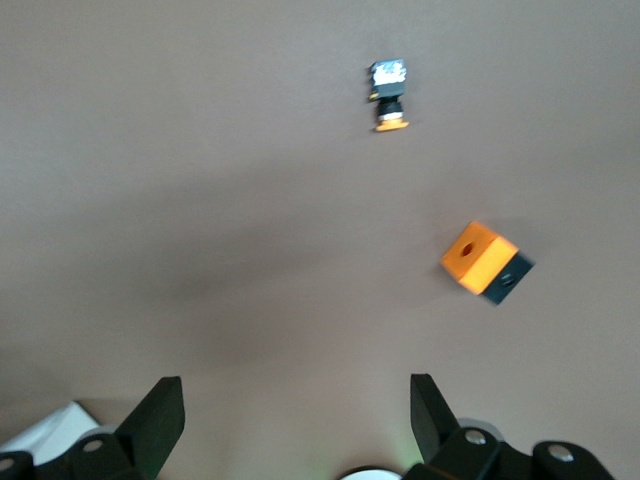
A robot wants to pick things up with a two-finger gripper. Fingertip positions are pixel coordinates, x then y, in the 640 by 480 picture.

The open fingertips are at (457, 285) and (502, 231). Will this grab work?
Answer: Yes

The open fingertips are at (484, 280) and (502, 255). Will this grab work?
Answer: No

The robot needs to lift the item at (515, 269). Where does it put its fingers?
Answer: [[467, 291], [510, 238]]

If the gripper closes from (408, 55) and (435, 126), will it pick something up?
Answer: No

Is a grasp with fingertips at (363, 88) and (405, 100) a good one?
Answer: Yes

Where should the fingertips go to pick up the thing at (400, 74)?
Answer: [[361, 99], [408, 93]]

